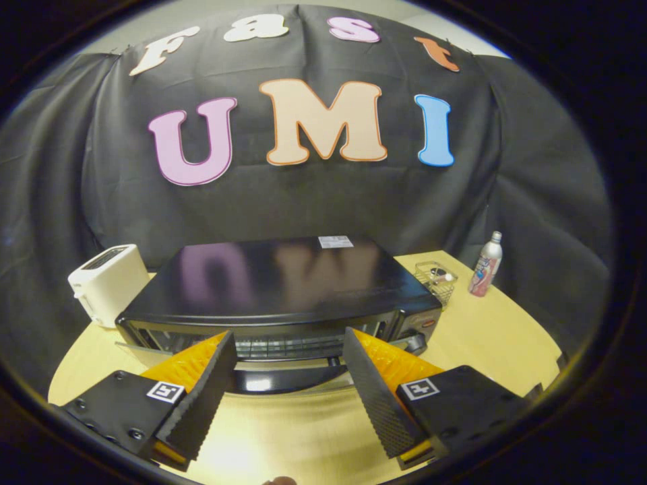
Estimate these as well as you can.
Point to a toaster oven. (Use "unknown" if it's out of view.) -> x=277, y=289
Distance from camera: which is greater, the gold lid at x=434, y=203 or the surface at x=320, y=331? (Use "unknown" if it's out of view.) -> unknown
